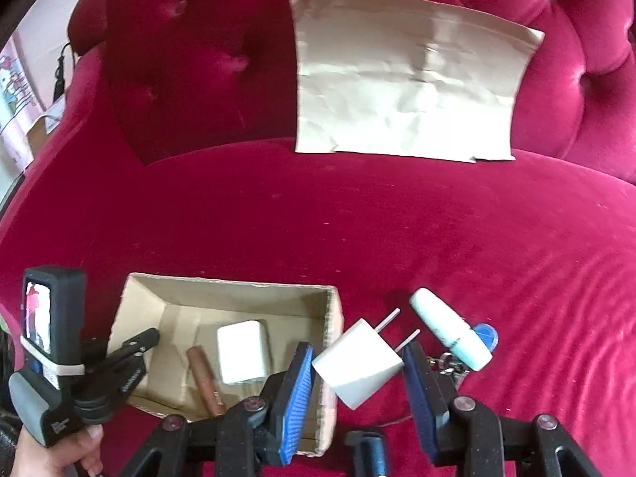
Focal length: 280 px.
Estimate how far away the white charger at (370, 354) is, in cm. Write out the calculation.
Actual span ≈ 2.7 cm
Edges: (348, 329), (391, 377)
Apparent span = √((391 - 348)² + (377 - 329)²) = 64 px
Distance from the camera = focal length · actual span / apparent span = 280 · 2.7 / 64 = 11.8 cm
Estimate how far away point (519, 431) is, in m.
0.06
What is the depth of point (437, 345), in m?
0.24
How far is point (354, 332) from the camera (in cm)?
11.6
